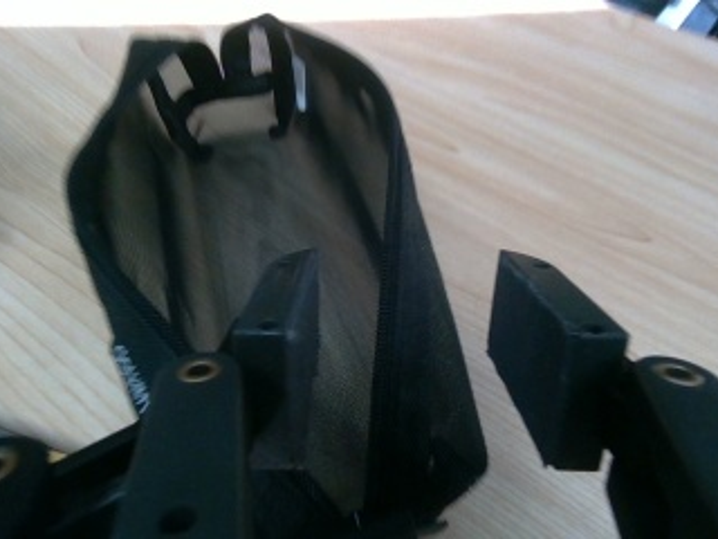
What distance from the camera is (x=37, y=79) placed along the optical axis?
274 mm

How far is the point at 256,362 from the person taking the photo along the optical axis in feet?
0.247

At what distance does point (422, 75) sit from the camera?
28.4 cm

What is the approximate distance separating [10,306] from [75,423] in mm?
61

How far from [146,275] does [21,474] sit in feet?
0.505

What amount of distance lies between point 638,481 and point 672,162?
0.764 ft

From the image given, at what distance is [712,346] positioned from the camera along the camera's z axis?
0.616 ft

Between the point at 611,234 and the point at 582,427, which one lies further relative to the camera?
the point at 611,234

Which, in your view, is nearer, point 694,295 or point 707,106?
point 694,295

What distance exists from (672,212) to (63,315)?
0.884 ft

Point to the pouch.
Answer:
(207,225)

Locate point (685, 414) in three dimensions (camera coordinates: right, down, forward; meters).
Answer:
(0.042, 0.018, 0.062)

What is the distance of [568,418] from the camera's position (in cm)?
7.6

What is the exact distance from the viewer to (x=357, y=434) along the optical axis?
0.165 m

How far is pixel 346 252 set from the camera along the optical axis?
0.207m

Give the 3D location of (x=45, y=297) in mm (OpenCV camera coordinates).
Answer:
(-126, 11, 195)

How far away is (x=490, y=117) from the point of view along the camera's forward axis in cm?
26.3

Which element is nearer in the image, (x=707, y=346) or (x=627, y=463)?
(x=627, y=463)
